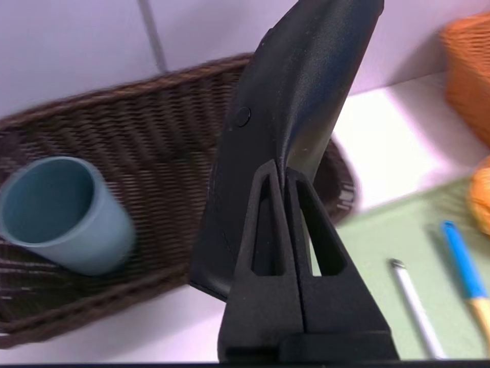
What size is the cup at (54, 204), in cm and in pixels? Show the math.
Real size ≈ 11.9 cm
Edge pixels: (5, 182), (135, 242)
Size in the image = √((135 − 5)² + (242 − 182)²) = 143 px
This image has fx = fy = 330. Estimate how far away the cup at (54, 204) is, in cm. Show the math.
Distance from the camera = focal length × real size ÷ size in the image = 330 × 11.9 ÷ 143 = 27.5 cm
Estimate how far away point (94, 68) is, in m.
0.29
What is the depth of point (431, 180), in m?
0.38
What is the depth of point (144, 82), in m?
0.32
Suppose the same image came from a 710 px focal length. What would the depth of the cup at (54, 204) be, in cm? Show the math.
Distance from the camera = focal length × real size ÷ size in the image = 710 × 11.9 ÷ 143 = 59.1 cm
